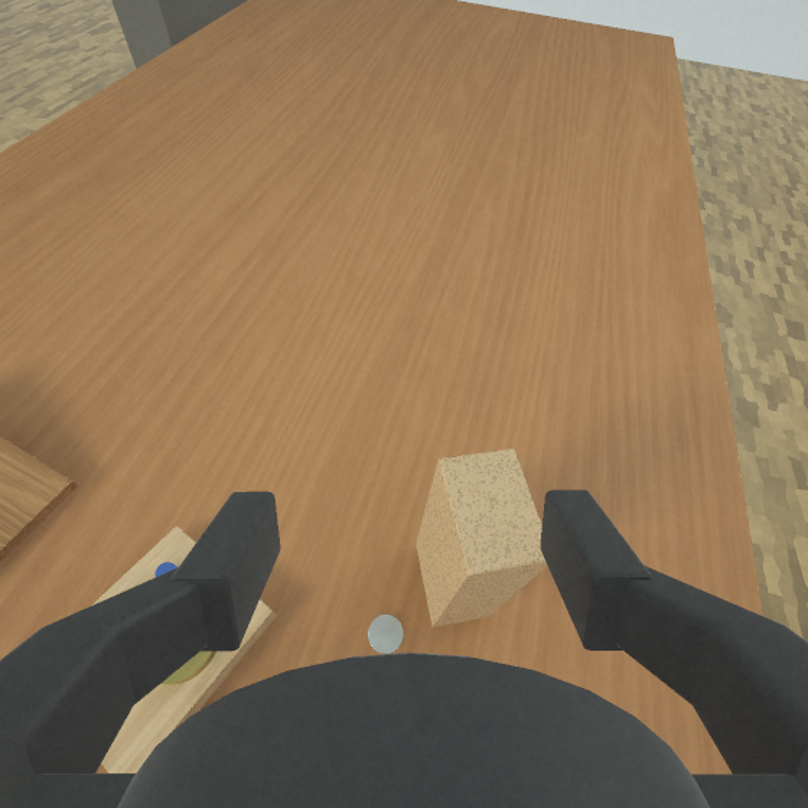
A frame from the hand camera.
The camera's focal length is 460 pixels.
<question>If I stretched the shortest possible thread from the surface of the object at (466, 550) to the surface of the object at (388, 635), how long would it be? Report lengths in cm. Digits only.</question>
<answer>2.1</answer>
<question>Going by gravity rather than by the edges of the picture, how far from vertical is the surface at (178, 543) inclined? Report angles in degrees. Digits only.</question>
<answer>90</answer>
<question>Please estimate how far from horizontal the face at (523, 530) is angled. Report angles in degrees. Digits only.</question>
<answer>0</answer>
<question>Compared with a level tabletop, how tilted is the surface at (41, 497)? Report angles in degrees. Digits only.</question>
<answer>13</answer>
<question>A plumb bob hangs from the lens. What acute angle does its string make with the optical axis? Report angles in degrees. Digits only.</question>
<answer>35</answer>
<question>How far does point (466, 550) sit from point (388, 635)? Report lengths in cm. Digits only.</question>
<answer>14.7</answer>
